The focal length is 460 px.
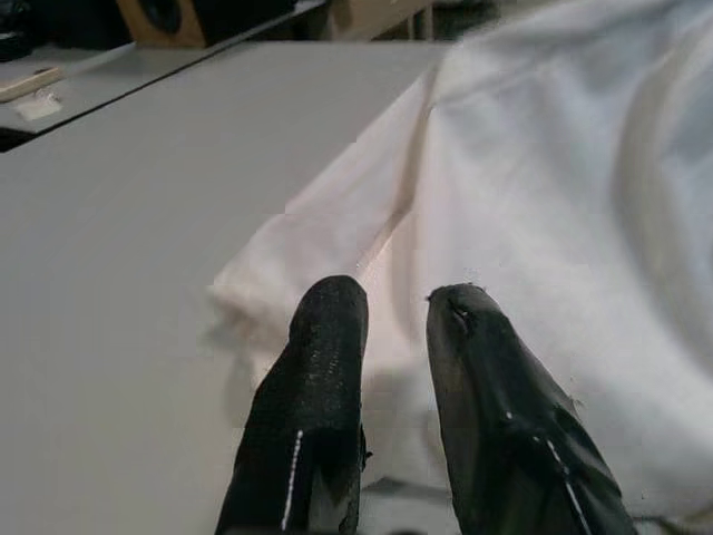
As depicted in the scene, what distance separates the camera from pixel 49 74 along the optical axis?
822 mm

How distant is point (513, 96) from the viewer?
0.592 feet

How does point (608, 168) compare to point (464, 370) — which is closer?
point (464, 370)

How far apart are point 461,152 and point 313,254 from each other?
0.241 feet

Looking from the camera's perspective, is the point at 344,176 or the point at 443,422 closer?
the point at 443,422

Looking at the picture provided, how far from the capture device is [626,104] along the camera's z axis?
0.170 m

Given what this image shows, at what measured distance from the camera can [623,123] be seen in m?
0.170

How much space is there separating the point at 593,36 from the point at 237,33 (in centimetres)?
86.8

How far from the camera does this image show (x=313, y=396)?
0.204ft

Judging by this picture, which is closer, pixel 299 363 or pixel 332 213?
pixel 299 363

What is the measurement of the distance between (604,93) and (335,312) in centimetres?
15.7

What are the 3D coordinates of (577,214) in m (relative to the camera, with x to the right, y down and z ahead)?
(0.085, -0.021, 0.172)

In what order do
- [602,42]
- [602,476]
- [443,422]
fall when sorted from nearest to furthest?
[602,476] → [443,422] → [602,42]

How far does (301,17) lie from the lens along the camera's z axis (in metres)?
0.978

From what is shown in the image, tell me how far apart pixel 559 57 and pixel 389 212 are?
91mm

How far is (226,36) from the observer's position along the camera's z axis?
2.839ft

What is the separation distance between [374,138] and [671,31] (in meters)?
0.118

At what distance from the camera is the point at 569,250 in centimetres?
16.7

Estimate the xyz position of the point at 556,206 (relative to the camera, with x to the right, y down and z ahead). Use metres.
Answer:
(0.077, -0.024, 0.174)

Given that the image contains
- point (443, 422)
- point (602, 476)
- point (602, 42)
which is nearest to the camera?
point (602, 476)

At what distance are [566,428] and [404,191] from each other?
0.137 meters

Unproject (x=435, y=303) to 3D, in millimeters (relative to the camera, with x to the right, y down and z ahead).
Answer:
(16, 7, 92)

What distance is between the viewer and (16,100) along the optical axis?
75.7 cm
